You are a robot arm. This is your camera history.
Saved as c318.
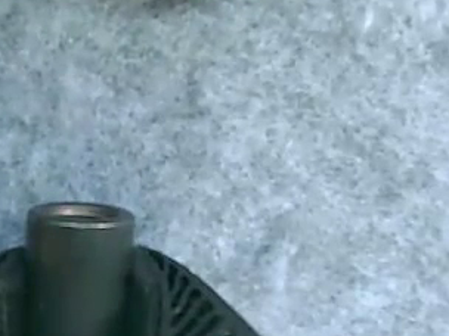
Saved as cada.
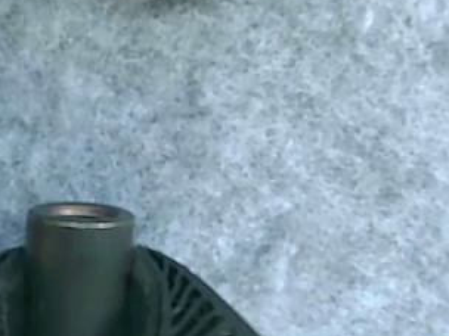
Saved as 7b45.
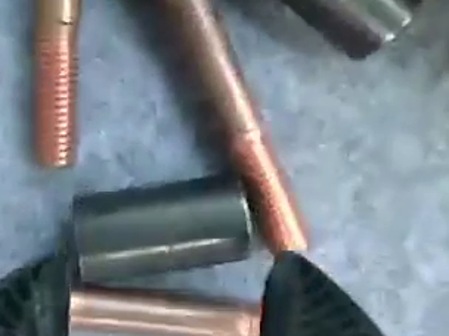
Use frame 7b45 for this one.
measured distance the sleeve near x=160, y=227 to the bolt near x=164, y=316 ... 2.0 cm
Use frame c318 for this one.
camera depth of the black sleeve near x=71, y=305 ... 11.0 cm
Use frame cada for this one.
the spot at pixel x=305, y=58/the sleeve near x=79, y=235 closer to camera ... The sleeve near x=79, y=235
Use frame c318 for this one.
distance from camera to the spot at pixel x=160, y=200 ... 14.2 cm
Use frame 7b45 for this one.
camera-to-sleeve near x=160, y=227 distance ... 13.0 cm
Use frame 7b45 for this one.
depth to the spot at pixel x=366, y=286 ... 15.1 cm
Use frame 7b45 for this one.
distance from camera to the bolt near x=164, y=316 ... 13.8 cm
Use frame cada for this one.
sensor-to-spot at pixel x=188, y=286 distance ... 11.2 cm
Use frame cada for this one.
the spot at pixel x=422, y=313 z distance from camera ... 15.4 cm
